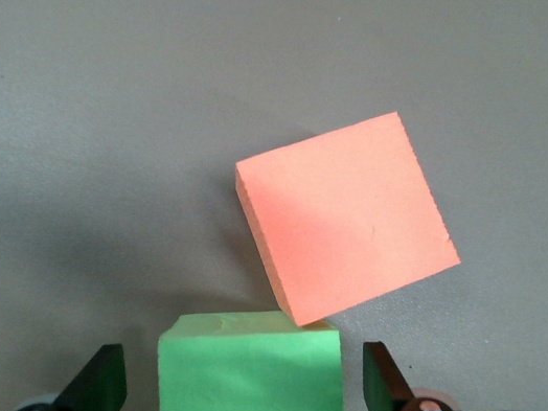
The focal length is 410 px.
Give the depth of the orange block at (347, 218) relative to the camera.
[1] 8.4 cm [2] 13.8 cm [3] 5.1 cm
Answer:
[2]
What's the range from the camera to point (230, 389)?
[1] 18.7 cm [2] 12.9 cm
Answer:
[2]
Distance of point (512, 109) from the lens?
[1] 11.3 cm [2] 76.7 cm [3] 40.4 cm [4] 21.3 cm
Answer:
[4]
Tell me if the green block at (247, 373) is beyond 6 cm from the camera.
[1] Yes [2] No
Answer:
[1]
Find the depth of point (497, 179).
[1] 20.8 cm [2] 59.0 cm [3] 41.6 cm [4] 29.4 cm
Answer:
[1]
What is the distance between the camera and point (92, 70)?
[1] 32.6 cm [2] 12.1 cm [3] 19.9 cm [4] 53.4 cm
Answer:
[3]
